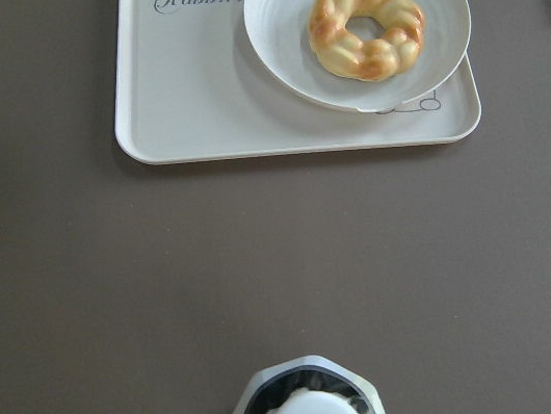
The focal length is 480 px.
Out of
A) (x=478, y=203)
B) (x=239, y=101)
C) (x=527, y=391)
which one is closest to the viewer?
(x=527, y=391)

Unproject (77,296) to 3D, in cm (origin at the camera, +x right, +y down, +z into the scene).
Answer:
(-14.6, 6.7, 36.0)

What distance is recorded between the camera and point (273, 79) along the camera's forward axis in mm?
425

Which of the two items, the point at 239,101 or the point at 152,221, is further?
the point at 239,101

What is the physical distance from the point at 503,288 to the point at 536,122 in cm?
15.4

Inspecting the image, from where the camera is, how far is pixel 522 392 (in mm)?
341

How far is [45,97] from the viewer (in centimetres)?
41.7

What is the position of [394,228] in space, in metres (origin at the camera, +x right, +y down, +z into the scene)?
(0.094, 0.017, 0.381)

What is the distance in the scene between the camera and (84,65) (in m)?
0.43

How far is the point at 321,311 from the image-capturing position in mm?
359

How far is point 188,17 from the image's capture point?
44.7 centimetres

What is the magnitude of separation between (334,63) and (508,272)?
217mm

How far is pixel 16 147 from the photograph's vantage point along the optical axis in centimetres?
40.1

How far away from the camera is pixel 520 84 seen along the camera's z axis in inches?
16.84

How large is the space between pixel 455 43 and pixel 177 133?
0.834 ft

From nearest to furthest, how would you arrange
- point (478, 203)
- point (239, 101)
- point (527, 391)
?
point (527, 391), point (478, 203), point (239, 101)

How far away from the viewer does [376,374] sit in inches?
13.55

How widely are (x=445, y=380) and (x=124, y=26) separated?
0.40m

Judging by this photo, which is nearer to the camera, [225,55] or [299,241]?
[299,241]

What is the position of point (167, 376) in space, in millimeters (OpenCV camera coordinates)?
(-76, 119, 342)

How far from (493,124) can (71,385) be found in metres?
0.39

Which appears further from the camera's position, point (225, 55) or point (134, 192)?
point (225, 55)

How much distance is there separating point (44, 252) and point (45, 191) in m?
0.05
